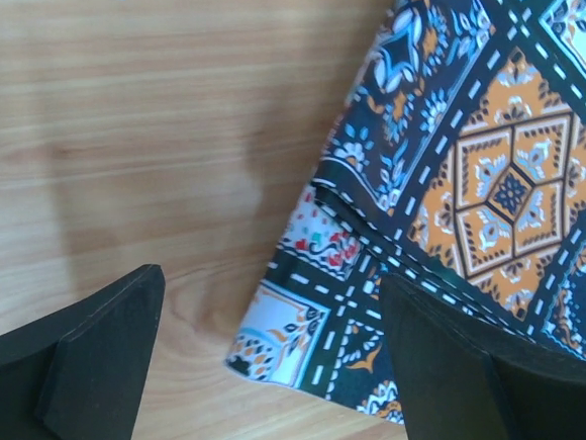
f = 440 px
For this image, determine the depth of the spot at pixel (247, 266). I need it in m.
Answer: 0.203
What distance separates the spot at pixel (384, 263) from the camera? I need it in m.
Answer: 0.212
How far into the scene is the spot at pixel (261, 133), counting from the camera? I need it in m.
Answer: 0.198
